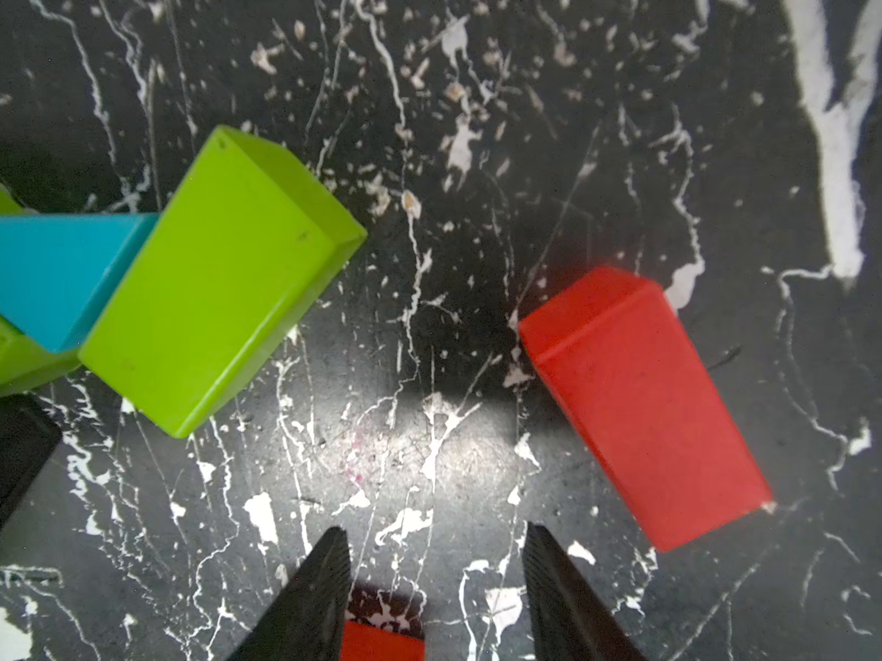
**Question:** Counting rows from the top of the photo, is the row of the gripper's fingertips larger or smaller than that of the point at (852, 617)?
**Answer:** The row number is smaller for the gripper's fingertips.

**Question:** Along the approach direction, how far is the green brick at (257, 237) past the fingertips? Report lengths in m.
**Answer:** Still 0.010 m.

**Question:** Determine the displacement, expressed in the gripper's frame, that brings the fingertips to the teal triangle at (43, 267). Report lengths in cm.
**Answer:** The hand-frame displacement from the fingertips to the teal triangle at (43, 267) is 8.4 cm to the left, 6.5 cm up and 1.2 cm forward.

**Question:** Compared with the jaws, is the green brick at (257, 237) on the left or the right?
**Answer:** Hmm, left.

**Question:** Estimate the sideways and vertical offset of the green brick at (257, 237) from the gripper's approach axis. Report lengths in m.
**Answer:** The in-plane displacement from the gripper axis to the green brick at (257, 237) amounts to 0.037 m to the left and 0.071 m up.

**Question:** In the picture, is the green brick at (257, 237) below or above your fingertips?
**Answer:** In the picture, the green brick at (257, 237) is above the fingertips.

